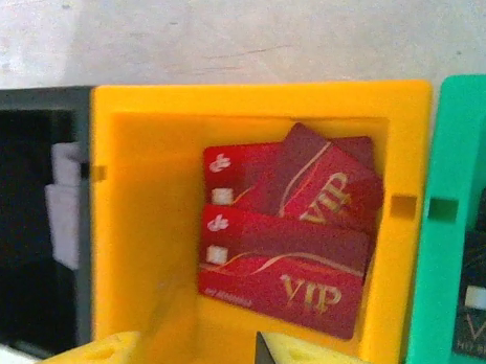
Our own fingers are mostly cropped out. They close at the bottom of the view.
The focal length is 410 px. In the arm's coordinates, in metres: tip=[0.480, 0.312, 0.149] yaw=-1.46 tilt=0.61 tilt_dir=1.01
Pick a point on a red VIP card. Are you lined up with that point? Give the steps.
Red VIP card: at (295, 272)
Where the gripper would land, going straight down: (320, 250)
Gap right in the image ≈ -0.011 m
Gap up in the image ≈ -0.013 m
Image right, in the arm's axes = (cos(yaw), sin(yaw)) = (cos(-1.46), sin(-1.46)) = (0.111, -0.994)
Image up, in the arm's axes = (-sin(yaw), cos(yaw)) = (0.994, 0.111)
Move = gap right · image right + gap up · image up = -0.011 · (0.111, -0.994) + (-0.013) · (0.994, 0.111) = (-0.014, 0.009) m
Goal = tip + move = (0.480, 0.312) + (-0.014, 0.009) = (0.466, 0.321) m
Length of the move = √((-0.014)² + 0.009²) = 0.017 m
Lined up (within 0.02 m)? 0.017 < 0.02, so yes
